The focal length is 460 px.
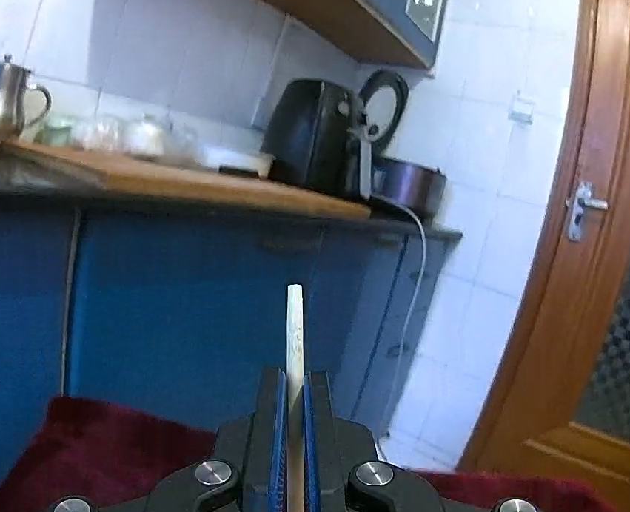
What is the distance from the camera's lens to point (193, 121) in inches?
44.25

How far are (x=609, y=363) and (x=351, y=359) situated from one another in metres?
0.836

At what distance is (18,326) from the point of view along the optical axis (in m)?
0.394

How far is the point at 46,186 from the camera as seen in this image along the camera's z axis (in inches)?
14.60

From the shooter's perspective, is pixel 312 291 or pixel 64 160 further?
pixel 312 291

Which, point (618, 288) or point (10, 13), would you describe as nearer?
point (10, 13)

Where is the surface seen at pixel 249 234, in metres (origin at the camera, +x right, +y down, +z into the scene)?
(-0.094, -0.031, 0.657)

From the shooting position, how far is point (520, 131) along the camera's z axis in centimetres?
133.9

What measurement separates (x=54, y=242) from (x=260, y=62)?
3.268 ft

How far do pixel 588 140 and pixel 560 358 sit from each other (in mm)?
682

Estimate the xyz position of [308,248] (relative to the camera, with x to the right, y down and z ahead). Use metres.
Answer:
(-0.012, -0.013, 0.797)

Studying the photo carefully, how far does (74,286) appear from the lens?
0.447 meters

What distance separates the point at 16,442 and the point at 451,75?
61.93 inches

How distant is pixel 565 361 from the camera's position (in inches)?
49.10

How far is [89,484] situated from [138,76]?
3.024ft

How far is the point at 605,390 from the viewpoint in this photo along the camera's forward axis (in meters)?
1.185

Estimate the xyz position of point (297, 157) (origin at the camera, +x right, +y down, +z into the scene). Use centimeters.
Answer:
(-4.0, -23.7, 108.7)

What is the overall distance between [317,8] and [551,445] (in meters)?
1.515

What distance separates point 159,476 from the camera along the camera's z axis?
1.037 ft

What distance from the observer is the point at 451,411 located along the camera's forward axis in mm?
1474

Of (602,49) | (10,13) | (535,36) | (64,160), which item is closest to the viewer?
(64,160)

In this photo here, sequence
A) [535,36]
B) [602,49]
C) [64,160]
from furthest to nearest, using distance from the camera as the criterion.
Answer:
[535,36]
[602,49]
[64,160]

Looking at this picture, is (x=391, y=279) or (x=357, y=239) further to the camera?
(x=391, y=279)
